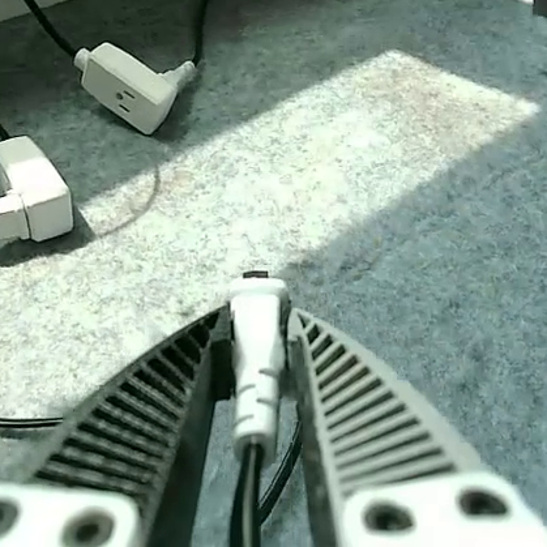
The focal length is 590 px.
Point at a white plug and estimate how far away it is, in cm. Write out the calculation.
Location: (139, 93)
Endpoints: (94, 48), (172, 101)
Span in the image = √((172 - 94)² + (101 - 48)²) = 94 px
True span ≈ 5.2 cm
Depth = focal length × true span / span in the image = 590 × 5.2 / 94 = 32.6 cm
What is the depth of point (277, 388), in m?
0.12
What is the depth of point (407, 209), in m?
0.33
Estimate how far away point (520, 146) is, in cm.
36.5
